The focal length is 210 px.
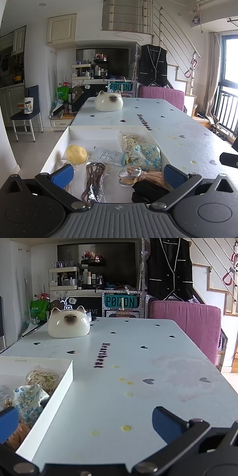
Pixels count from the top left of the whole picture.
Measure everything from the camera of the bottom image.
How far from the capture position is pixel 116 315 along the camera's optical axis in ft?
6.838

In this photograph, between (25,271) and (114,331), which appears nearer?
(114,331)

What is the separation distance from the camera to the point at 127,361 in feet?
1.970

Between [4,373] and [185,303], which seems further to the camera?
[185,303]

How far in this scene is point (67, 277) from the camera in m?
2.099

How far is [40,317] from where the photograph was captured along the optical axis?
7.779ft

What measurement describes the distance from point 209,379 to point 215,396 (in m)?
0.080

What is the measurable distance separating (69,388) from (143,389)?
0.162m

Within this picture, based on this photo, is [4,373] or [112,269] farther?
[112,269]

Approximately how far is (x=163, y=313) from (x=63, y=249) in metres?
1.445

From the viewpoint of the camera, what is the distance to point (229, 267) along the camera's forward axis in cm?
187.2

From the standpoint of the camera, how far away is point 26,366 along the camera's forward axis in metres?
0.470

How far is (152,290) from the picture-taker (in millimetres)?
1959

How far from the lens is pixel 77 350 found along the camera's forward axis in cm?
67.7

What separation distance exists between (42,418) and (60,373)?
19.9cm

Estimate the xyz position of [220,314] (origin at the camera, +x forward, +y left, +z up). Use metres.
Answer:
(1.853, -1.009, 0.411)

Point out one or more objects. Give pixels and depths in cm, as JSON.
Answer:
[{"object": "table", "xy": [138, 381], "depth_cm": 48.9}]

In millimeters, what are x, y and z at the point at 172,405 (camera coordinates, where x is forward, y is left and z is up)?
(401, -108, -95)
